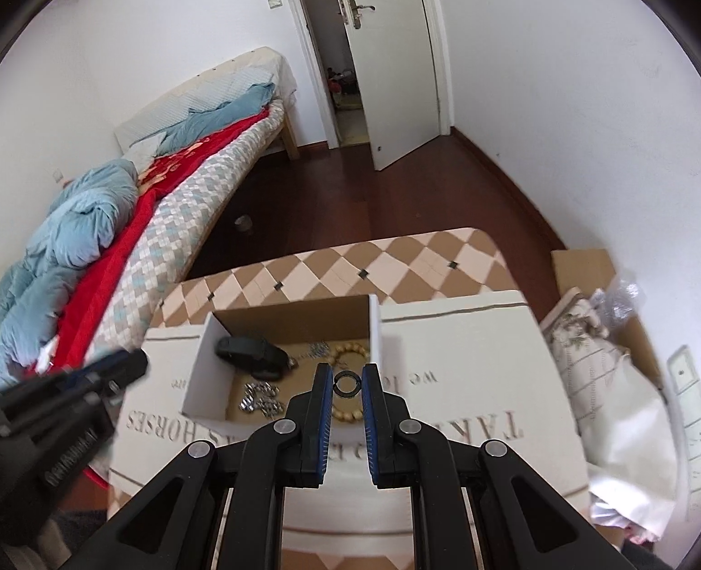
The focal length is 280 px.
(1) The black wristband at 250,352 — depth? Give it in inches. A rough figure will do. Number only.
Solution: 10
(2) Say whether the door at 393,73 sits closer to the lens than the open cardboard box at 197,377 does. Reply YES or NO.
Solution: NO
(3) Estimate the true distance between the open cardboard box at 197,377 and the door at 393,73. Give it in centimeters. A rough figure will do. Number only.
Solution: 174
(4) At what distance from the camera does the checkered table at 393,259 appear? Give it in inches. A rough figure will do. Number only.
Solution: 15
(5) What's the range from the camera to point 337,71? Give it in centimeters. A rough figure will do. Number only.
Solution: 360
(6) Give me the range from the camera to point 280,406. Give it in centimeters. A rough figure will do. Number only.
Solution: 27
